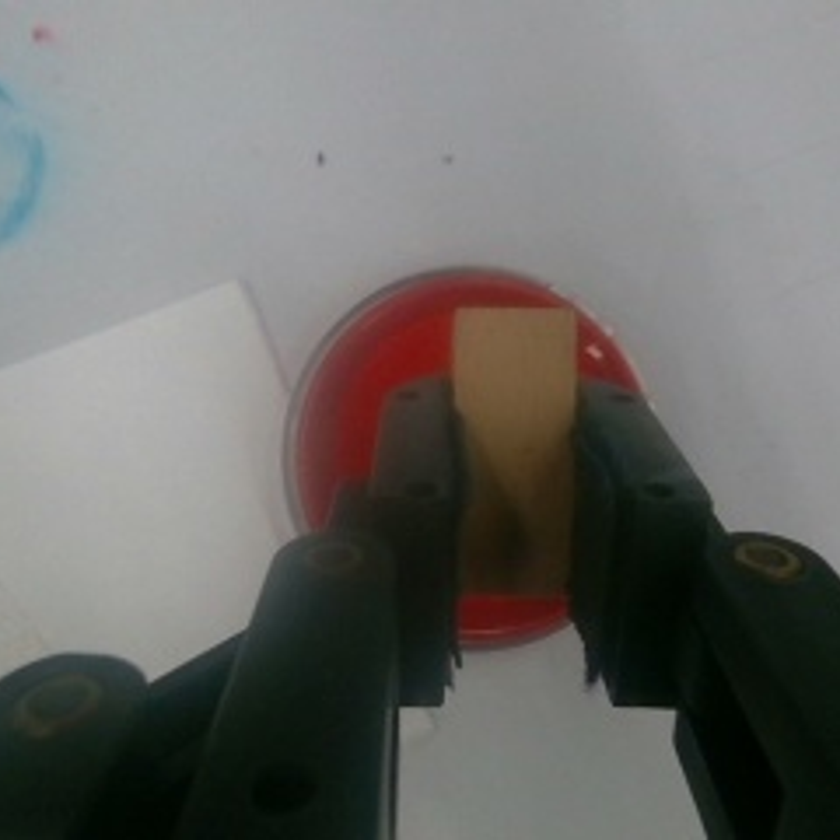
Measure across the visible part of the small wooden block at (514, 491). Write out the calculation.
True size ≈ 3.5 cm
Opposite edges: (514, 309), (514, 593)
Size in the image = 593 - 309 = 284 px
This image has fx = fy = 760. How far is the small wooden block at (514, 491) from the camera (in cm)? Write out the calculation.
Depth = focal length * true size / size in the image = 760 * 3.5 / 284 = 9.4 cm
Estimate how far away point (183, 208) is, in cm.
16.7
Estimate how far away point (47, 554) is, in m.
0.159
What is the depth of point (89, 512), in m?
0.160
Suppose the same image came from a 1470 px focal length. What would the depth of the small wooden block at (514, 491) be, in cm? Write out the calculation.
Depth = focal length * true size / size in the image = 1470 * 3.5 / 284 = 18.1 cm
